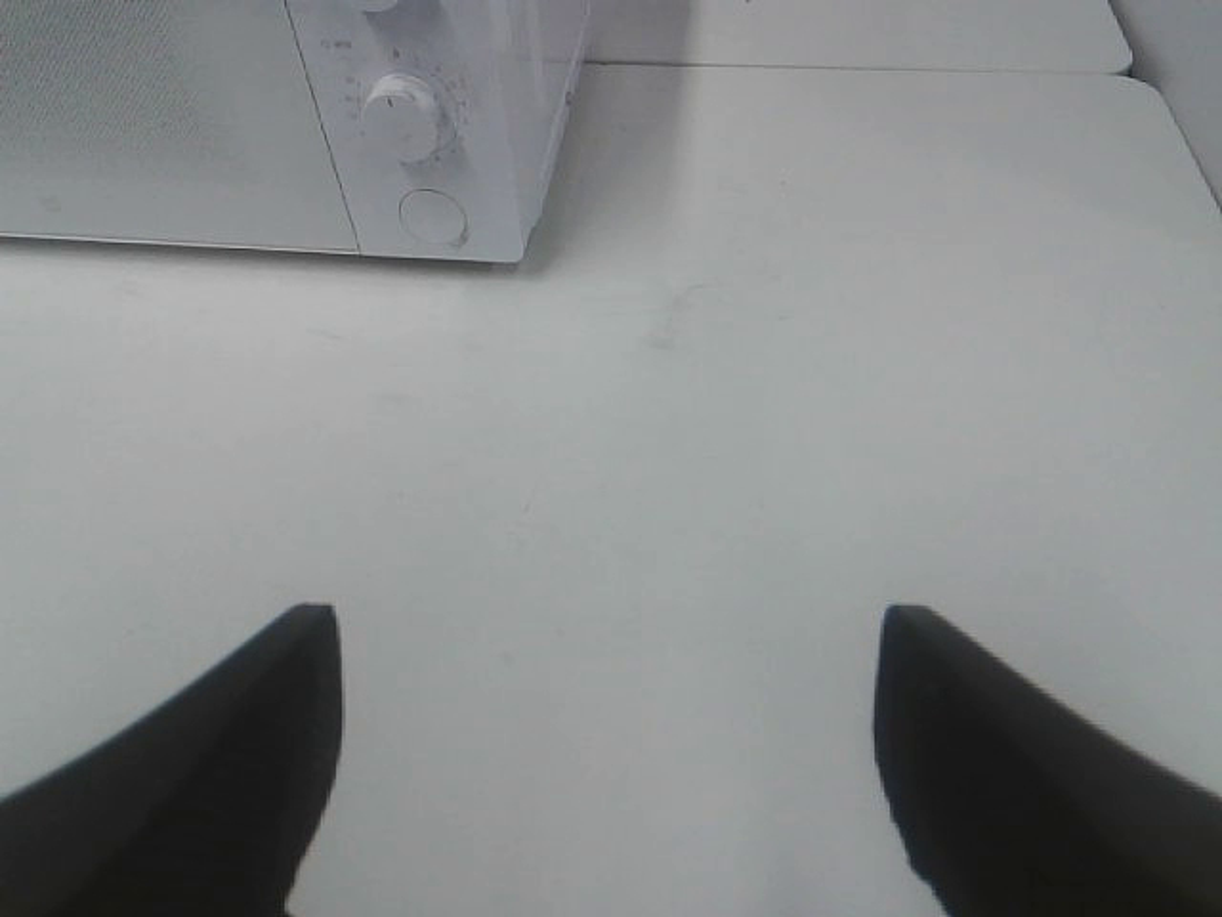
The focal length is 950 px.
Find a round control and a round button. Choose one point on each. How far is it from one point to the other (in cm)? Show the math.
Round control: at (405, 119), depth ≈ 44.6 cm
Round button: at (430, 214), depth ≈ 50.8 cm
Gap across the image ≈ 3.1 cm
Depth gap = 50.8 − 44.6 = 6.2 cm
Straight-line distance = √(gap across the image² + depth gap²) = √(3.1² + 6.2²) = 6.9 cm
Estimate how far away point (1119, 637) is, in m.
0.379
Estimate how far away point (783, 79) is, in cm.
68.1
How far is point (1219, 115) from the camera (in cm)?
58.2
